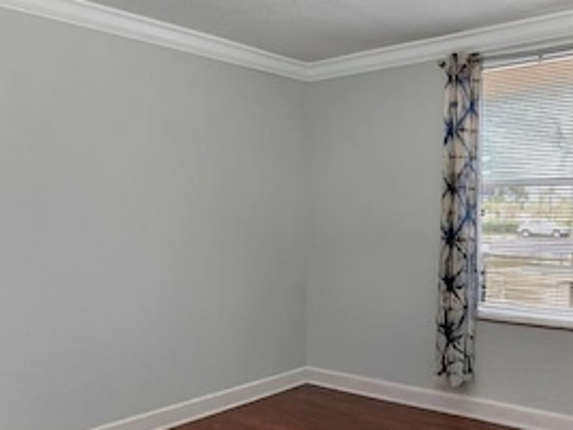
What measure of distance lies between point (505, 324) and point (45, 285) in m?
2.80

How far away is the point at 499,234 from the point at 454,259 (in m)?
0.35

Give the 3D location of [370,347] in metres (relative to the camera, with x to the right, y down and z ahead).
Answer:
(0.67, 1.02, 4.65)

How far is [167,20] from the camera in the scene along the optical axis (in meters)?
4.02

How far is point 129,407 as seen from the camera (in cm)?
397

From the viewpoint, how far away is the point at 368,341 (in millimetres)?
4660

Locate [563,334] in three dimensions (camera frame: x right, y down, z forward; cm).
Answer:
(173, 75, 360)

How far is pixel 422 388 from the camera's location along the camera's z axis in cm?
431

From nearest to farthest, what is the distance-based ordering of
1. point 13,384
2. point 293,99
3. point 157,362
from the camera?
point 13,384, point 157,362, point 293,99

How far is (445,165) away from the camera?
410 centimetres

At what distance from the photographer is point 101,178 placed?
3.86 m

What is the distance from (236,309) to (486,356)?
183cm

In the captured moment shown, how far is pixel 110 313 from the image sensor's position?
3.89 metres

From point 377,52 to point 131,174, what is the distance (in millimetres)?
1987

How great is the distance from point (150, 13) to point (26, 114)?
3.14ft

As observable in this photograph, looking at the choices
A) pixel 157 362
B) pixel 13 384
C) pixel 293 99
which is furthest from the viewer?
pixel 293 99

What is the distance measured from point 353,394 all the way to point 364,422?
2.08 feet

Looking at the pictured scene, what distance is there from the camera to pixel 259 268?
187 inches

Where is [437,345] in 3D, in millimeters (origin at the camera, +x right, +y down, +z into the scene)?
(1061, 908, 4128)

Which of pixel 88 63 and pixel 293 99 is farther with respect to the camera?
pixel 293 99

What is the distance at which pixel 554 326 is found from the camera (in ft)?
11.9

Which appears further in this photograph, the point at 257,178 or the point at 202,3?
the point at 257,178

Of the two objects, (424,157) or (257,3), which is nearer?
(257,3)
